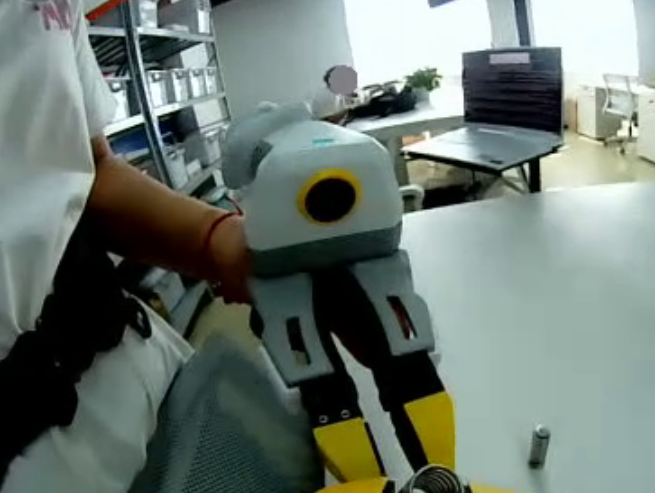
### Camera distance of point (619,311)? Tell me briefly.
The depth is 40.2 cm.

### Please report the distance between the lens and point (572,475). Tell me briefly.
24.4 cm or so.

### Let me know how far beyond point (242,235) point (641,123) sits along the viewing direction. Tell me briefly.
Depth difference is 252.3 cm.

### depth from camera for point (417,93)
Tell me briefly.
That's 289.7 cm.

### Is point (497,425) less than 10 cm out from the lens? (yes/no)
No.

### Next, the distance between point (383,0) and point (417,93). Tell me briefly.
Straight line: 158.1 cm.

